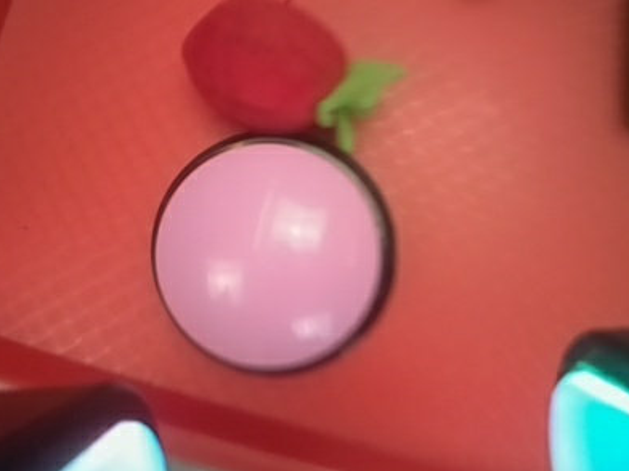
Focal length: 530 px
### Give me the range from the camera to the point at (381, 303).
~17.6cm

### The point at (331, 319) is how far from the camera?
~16.5cm

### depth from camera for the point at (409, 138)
~20.0cm

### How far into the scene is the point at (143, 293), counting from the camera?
~20.1cm

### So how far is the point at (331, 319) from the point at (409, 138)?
~7.9cm

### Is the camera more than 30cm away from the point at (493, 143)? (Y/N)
N

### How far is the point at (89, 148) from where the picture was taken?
~20.3cm

